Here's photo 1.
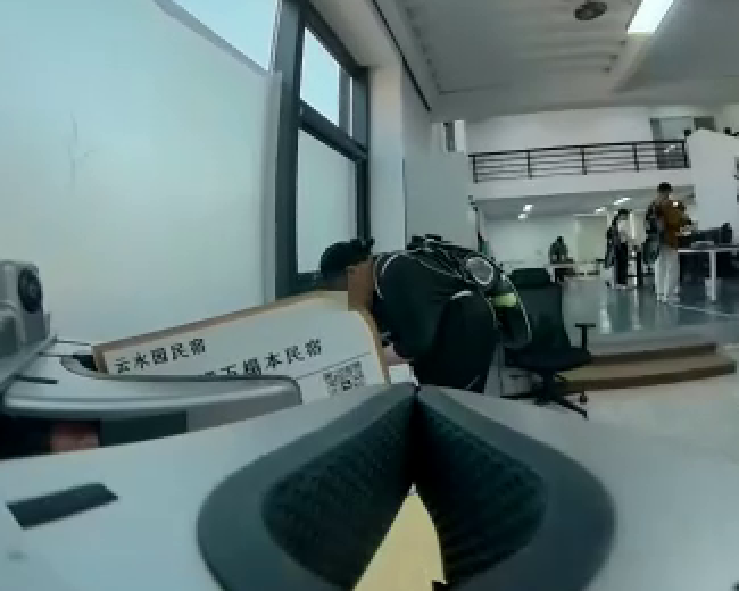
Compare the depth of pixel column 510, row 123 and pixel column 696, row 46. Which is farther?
pixel column 510, row 123

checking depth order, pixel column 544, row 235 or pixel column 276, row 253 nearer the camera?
pixel column 276, row 253

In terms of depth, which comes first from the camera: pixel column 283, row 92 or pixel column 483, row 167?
pixel column 283, row 92

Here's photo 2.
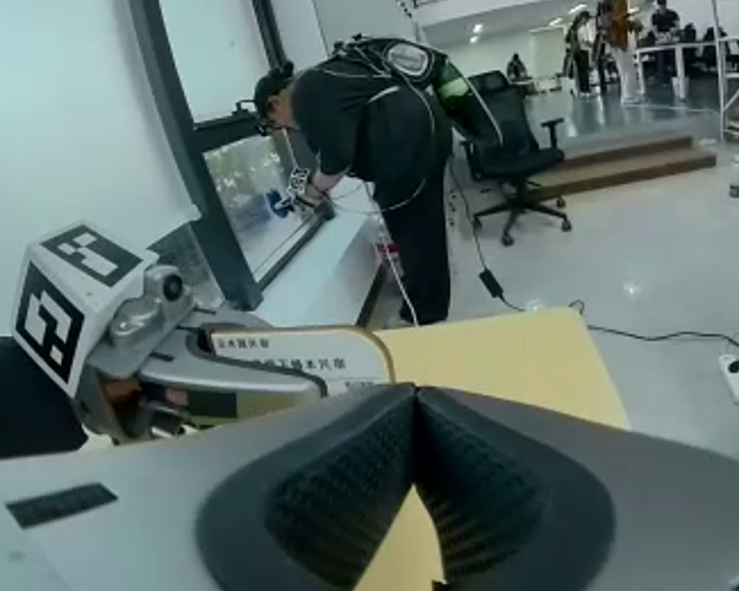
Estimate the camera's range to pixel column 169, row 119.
3.2 ft

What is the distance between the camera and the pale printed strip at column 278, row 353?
0.7 ft

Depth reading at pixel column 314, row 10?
4.6 ft

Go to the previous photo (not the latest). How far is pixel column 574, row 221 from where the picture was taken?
14.7 ft

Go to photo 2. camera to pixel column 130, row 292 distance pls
0.7 ft

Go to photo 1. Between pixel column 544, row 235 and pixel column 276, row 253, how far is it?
14.4 ft

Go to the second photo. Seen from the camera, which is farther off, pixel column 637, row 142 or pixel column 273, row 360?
pixel column 637, row 142

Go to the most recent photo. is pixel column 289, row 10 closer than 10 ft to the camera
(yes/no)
yes

